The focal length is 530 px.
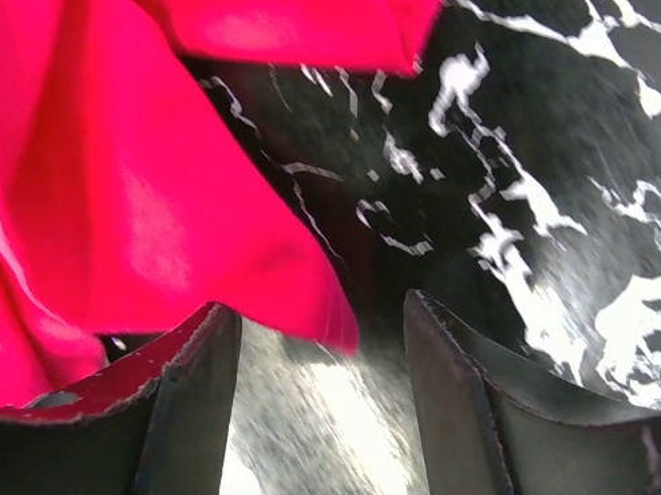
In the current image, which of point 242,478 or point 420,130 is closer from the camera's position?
point 420,130

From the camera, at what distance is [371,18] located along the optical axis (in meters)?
0.13

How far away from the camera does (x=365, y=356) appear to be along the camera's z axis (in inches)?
6.28

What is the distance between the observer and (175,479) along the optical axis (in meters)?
0.09

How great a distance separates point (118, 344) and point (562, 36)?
165 millimetres

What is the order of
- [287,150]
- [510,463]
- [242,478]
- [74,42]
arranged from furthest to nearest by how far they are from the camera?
1. [242,478]
2. [287,150]
3. [74,42]
4. [510,463]

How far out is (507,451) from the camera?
67 mm

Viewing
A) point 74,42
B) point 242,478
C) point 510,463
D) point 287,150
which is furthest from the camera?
point 242,478

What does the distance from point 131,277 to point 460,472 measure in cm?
9.4

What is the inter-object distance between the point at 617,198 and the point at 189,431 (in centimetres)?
11.7

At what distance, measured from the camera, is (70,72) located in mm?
128

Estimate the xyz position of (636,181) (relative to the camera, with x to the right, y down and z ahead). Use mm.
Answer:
(79, -17, 134)

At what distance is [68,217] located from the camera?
0.429ft

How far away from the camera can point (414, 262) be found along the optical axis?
0.495 feet

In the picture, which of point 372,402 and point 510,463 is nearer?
point 510,463

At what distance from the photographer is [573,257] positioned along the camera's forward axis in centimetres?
14.1

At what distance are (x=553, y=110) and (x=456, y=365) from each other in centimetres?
8.0

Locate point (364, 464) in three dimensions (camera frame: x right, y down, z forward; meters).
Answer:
(0.011, 0.068, 0.166)

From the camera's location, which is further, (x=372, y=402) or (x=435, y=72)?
(x=372, y=402)

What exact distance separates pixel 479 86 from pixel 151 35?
0.285 feet

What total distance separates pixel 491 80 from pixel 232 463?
14.5 centimetres

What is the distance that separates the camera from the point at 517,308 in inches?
5.76

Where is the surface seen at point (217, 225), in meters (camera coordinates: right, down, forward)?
(-0.030, -0.006, 0.139)
